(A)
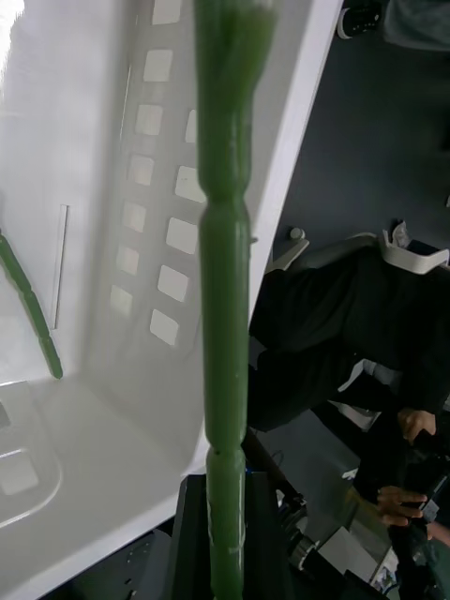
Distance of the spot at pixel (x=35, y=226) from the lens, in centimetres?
19.1 centimetres.

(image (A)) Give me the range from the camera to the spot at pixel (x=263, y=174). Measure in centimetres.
15.0 centimetres.

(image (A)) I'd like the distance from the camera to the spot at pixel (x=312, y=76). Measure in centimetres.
14.3 centimetres.

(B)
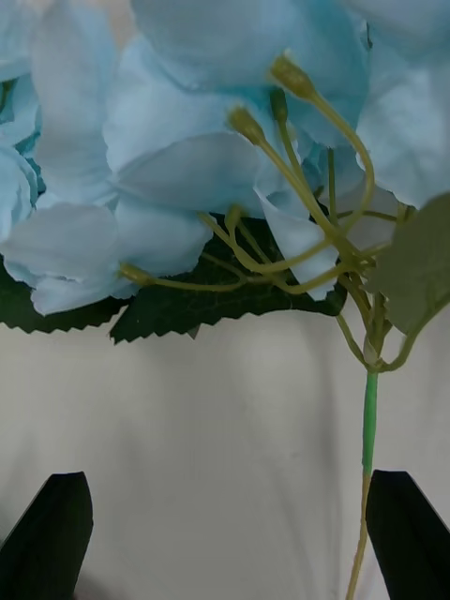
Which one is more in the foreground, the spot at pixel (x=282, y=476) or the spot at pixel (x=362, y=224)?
The spot at pixel (x=362, y=224).

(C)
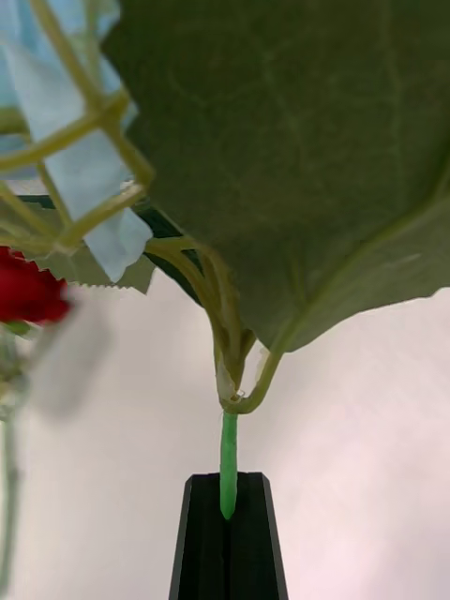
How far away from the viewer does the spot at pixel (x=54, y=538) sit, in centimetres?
26.7 centimetres.

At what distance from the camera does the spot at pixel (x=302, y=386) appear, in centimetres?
19.6 centimetres.

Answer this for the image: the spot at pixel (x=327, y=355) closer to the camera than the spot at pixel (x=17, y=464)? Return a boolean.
True

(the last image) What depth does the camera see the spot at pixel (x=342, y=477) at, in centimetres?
19.8 centimetres.

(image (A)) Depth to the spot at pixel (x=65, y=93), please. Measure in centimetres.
17.7 centimetres.

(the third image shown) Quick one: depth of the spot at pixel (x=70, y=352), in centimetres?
23.6 centimetres.

